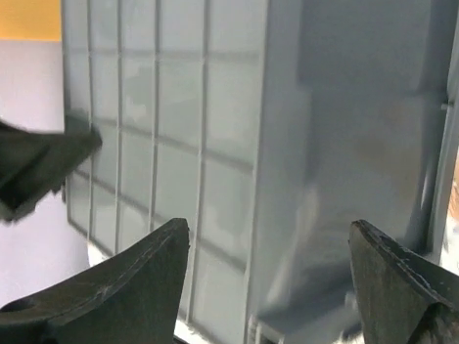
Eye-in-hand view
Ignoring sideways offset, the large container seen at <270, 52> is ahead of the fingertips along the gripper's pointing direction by 6 centimeters.
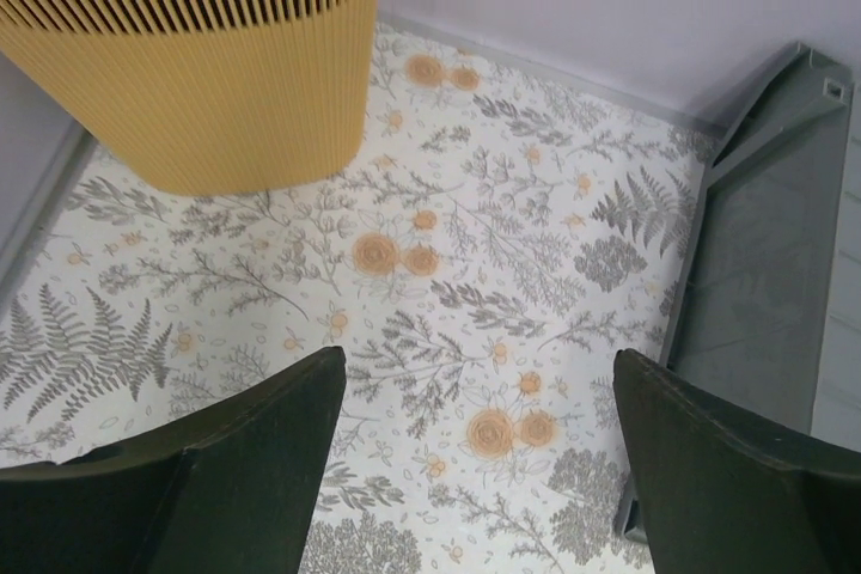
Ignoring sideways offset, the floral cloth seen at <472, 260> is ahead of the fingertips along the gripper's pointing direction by 24 centimeters.
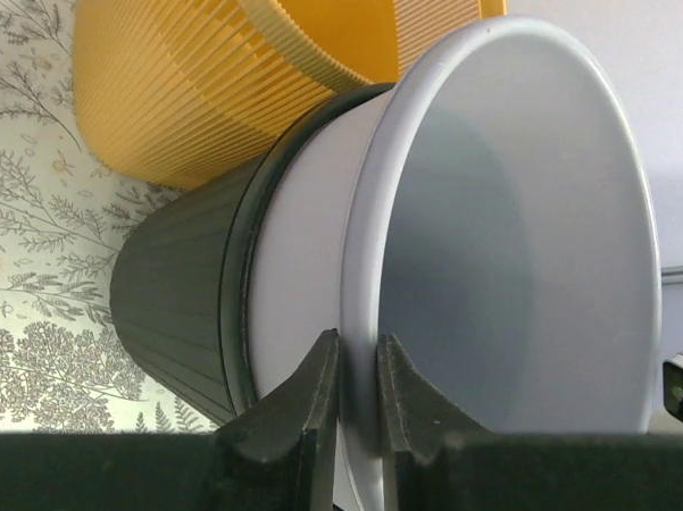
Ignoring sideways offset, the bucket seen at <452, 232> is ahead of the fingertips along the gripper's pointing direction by 17 centimeters.
